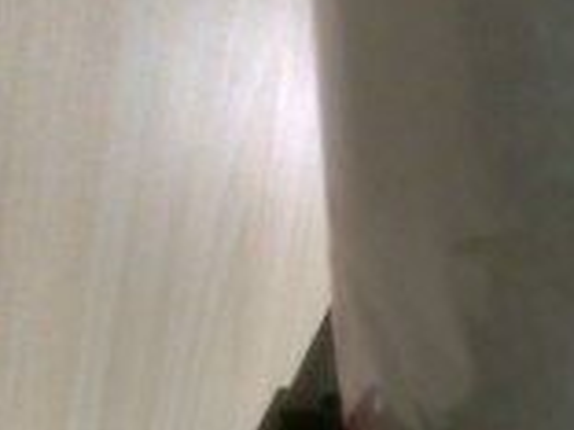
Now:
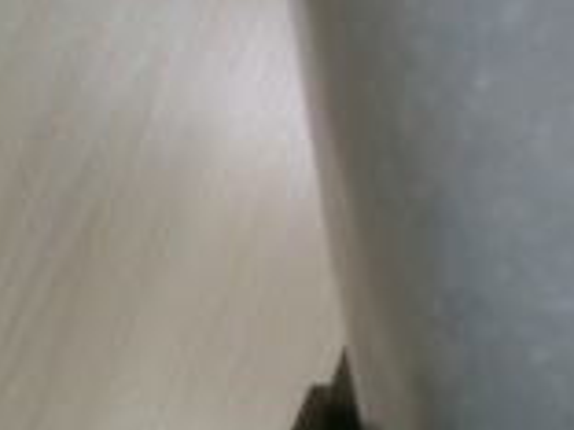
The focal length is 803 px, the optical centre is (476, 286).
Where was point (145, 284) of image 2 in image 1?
[296, 281]
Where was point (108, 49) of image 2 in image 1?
[231, 67]
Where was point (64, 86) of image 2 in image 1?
[200, 107]
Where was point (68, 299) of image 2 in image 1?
[234, 302]
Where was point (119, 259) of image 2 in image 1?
[270, 260]
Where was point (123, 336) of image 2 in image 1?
[285, 331]
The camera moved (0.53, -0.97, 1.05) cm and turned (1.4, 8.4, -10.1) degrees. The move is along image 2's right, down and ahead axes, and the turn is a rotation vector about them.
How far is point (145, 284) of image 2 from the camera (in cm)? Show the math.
Match in image 1: (296, 281)
Lens distortion: small
Without the rotation = (296, 281) rotated by (-1.4, -8.4, 10.1) degrees = (170, 257)
Disparity in y = 257 - 284 = -27 px
Pixels from centre = 257 - 286 = -29 px
Depth = (focal length * move down - pixels from centre * move ahead) / disparity = (803 * (-0.97) - (-29) * 1.05) / (-27) = (-778.91 - (-30.45)) / (-27) = -748.46 / (-27) = 27.7 cm
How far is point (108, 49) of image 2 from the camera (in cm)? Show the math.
Match in image 1: (231, 67)
Lens distortion: small
Without the rotation = (231, 67) rotated by (-1.4, -8.4, 10.1) degrees = (142, 25)
Disparity in x = 142 - 108 = 34 px
Pixels from centre = 142 - 476 = -334 px
Depth = (focal length * move right - pixels from centre * move ahead) / disparity = (803 * 0.53 - (-334) * 1.05) / 34 = (425.59 - (-350.7)) / 34 = 776.29 / 34 = 22.8 cm
